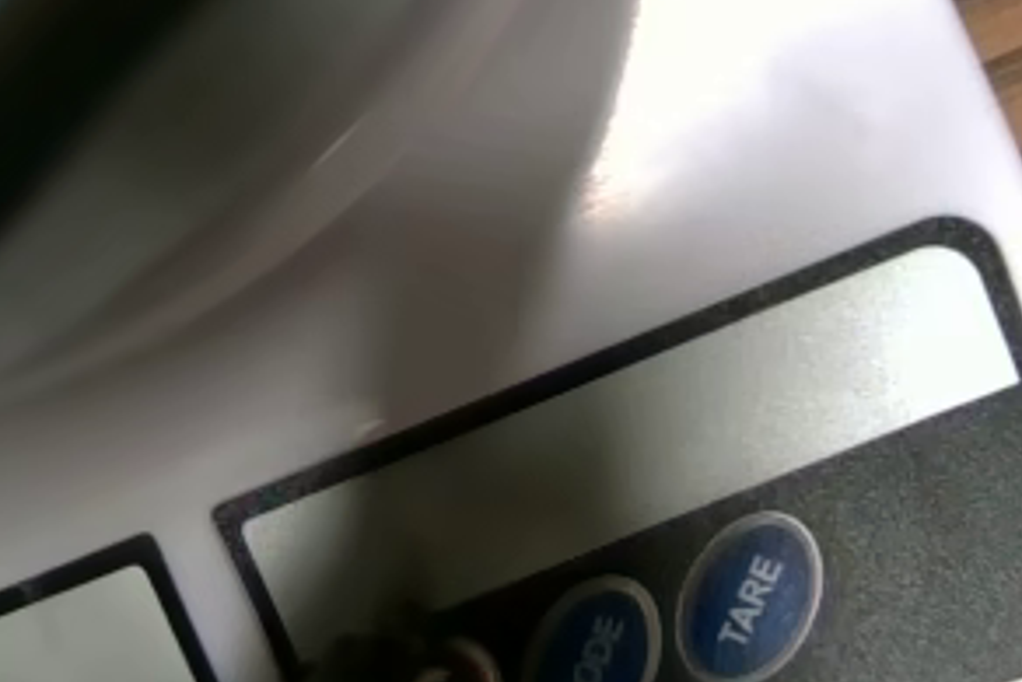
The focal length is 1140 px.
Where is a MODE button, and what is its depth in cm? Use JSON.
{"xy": [589, 662], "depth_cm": 9.7}
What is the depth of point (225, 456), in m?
0.10
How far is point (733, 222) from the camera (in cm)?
9.4
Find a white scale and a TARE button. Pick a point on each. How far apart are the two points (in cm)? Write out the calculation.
White scale: pixel (792, 124), depth ~ 9.4 cm
TARE button: pixel (754, 599), depth ~ 9.5 cm
Difference across the image ~ 4.0 cm
Depth difference = 9.5 - 9.4 = 0.1 cm
Distance = sqrt(difference across the image**2 + depth difference**2) = sqrt(4.0**2 + 0.1**2) = 4.0 cm
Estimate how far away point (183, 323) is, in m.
0.10
